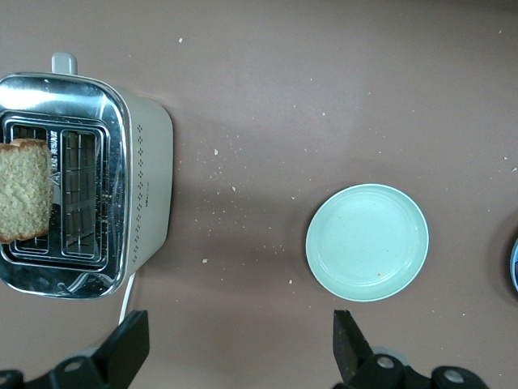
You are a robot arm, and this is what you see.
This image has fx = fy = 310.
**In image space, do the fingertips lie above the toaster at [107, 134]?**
No.

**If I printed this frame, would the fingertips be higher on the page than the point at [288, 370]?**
Yes.

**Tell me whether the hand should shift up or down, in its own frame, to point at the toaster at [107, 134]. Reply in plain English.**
In the gripper's frame, the vertical direction toward the toaster at [107, 134] is up.

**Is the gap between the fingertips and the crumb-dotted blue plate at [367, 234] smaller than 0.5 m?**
yes

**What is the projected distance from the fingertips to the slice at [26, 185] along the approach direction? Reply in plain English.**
That'd be 0.168 m.

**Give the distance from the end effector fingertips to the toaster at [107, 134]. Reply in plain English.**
About 0.255 m straight-line.

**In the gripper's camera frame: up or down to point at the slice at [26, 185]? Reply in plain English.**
Shift up, then it points at the slice at [26, 185].

